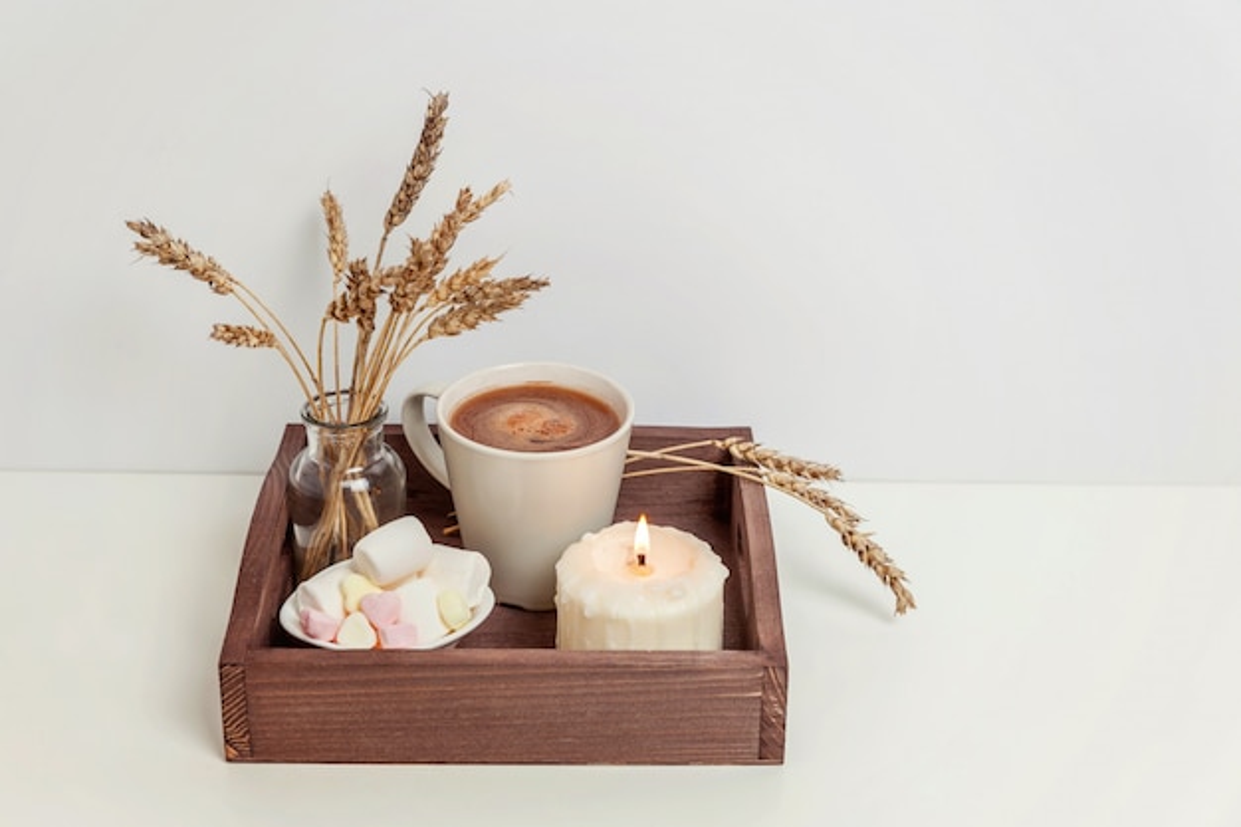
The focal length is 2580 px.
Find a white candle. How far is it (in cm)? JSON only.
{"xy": [639, 591], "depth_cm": 116.0}
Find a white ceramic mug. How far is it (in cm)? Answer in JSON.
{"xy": [522, 480], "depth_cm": 120.5}
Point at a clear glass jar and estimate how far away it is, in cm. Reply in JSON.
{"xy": [341, 486], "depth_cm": 122.8}
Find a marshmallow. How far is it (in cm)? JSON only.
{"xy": [393, 552], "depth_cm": 118.6}
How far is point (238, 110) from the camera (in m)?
1.285
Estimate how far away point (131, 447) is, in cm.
136.7
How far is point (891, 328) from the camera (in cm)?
134.0
